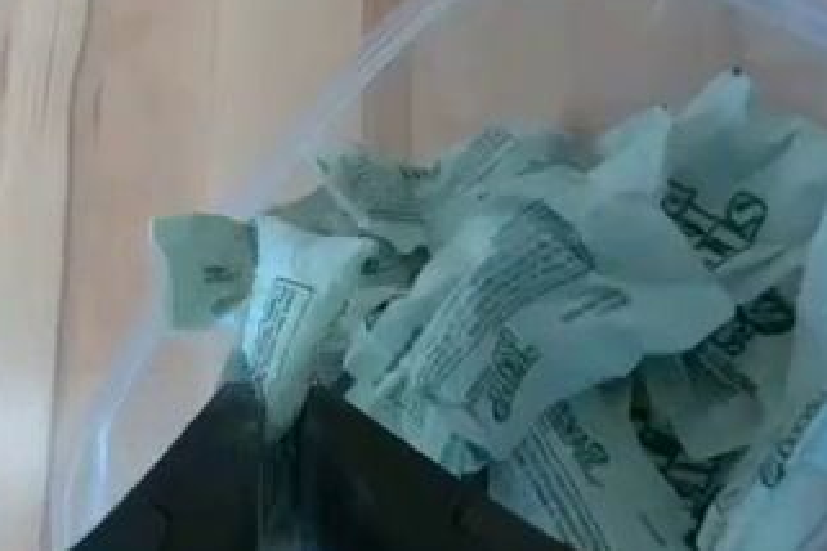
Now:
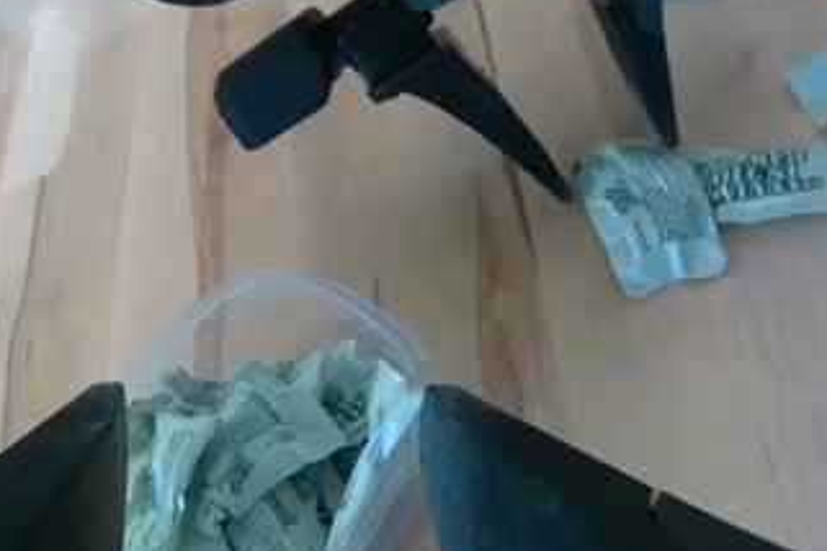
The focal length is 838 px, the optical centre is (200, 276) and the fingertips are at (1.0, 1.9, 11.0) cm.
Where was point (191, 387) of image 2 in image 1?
[377, 184]
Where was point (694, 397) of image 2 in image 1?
out of view
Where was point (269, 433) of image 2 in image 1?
[572, 292]
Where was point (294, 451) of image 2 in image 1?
[624, 327]
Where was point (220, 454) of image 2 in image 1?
[459, 335]
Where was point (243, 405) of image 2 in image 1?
[507, 233]
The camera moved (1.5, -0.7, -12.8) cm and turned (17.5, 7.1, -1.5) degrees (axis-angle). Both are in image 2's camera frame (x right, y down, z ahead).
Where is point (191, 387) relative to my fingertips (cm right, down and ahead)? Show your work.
Same point in image 1: (377, 184)
Lens distortion: small
Without the rotation = (377, 184) rotated by (-17.5, -7.1, 1.5) degrees = (271, 445)
Parallax in x = 271 - 191 = 80 px
Pixels from centre = 271 - 200 = 71 px
Depth = (focal length * move right - pixels from centre * move ahead) / parallax = (838 * 1.5 - 71 * (-12.8)) / 80 = (1257 - (-908.8)) / 80 = 2165.8 / 80 = 27.1 cm
Right of the camera = (x - centre x) * depth / focal length = (191 - 200) * 27.1 / 838 = -0.3 cm
Down from the camera = (y - centre y) * depth / focal length = (387 - 276) * 27.1 / 838 = 3.6 cm
Offset = (right, down, depth) - fingertips = (-0.3, 3.6, 27.1) - (1.0, 1.9, 11.0) = (-1.3, 1.7, 16.1) cm
Would closing now pinch that exact spot? no
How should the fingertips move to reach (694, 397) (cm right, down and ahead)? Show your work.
Same point in image 1: out of view, so can't triangulate
Depth ~ 23.1 cm
Right of the camera ~ 13.8 cm
Down from the camera ~ 3.4 cm
Offset = (right, down, depth) - fingertips = (13.8, 3.4, 23.1) - (1.0, 1.9, 11.0) = (12.8, 1.5, 12.1) cm
Would closing now pinch that exact spot? no
